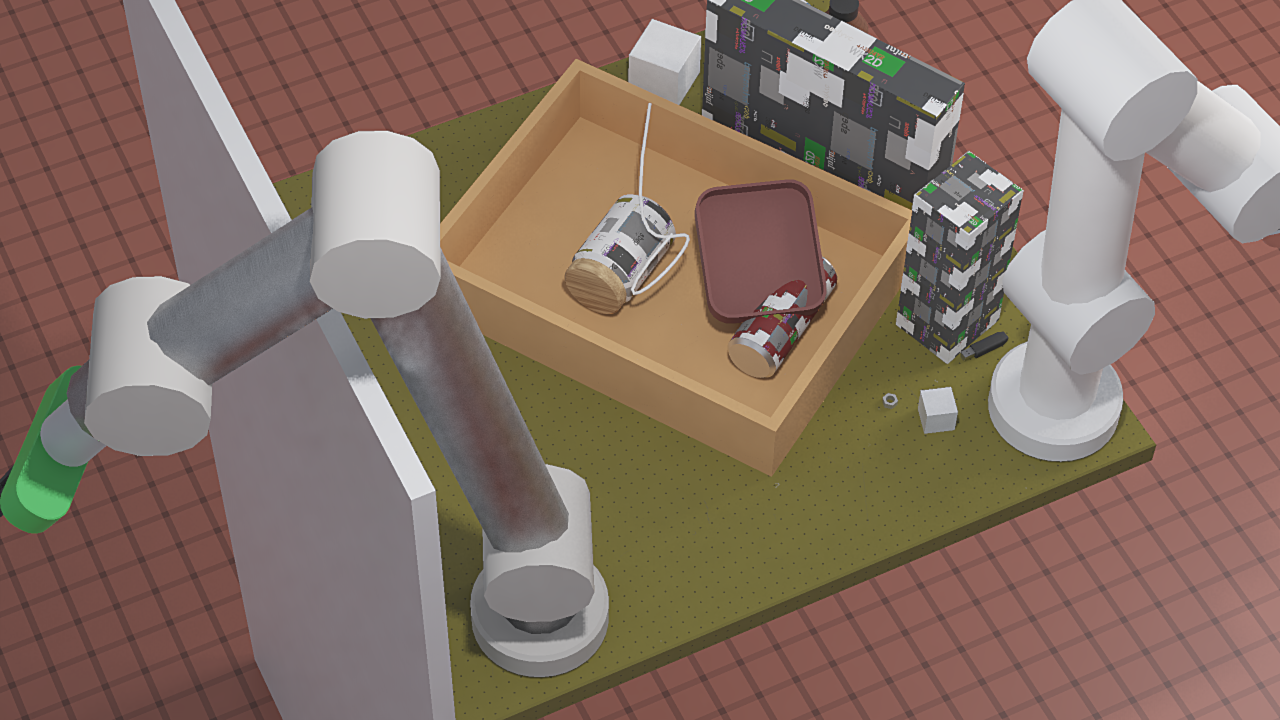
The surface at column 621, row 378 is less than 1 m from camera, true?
No

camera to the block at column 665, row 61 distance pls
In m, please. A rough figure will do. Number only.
2.9

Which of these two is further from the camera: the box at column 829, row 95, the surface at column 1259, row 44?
surface at column 1259, row 44

